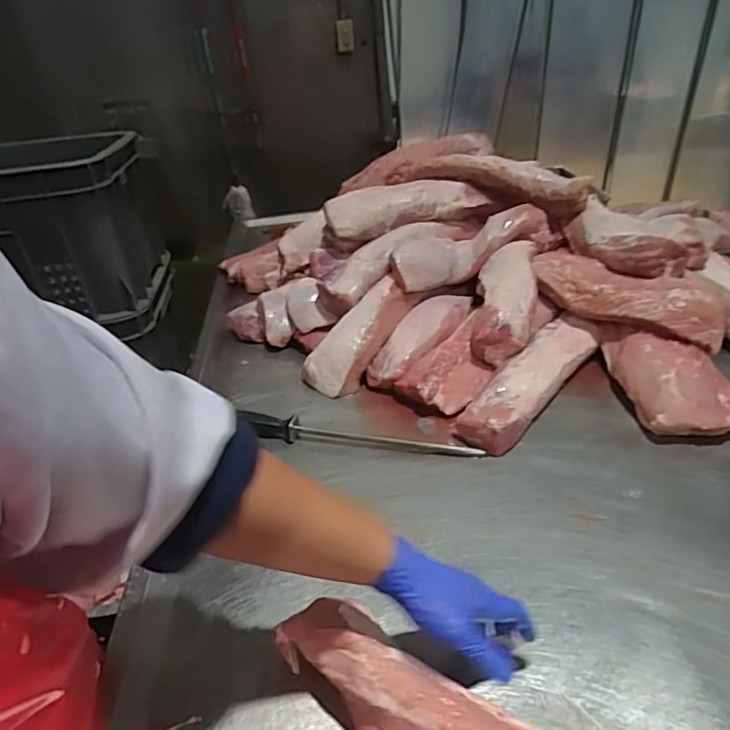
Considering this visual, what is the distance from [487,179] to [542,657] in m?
0.923

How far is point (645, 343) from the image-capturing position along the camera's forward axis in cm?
90.6

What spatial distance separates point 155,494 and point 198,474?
29mm

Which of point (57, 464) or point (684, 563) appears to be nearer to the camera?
point (57, 464)

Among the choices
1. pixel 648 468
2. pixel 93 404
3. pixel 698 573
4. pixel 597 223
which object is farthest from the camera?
pixel 597 223

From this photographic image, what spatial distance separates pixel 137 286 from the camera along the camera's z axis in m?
0.909

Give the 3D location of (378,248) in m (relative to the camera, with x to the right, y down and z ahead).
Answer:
(0.027, -0.237, 1.078)

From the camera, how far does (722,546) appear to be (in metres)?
0.625

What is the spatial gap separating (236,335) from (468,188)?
0.592m

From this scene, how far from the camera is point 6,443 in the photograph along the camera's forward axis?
237mm

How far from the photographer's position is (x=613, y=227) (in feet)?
3.424

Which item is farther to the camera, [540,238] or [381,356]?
[540,238]

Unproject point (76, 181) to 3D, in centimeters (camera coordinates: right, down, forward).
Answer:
(-42.4, -27.0, 78.3)

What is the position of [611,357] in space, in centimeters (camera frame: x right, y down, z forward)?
(44.2, -1.3, 95.1)

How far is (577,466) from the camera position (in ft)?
2.517

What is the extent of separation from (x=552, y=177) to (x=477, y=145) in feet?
0.710

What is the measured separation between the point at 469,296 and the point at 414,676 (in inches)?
30.85

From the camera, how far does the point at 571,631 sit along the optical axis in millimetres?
545

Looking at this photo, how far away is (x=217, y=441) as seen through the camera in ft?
1.236

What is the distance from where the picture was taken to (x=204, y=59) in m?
2.009

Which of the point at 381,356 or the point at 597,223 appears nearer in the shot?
the point at 381,356

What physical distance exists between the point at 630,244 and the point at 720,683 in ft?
2.423

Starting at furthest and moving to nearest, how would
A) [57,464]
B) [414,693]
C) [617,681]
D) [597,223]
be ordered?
[597,223] → [617,681] → [414,693] → [57,464]
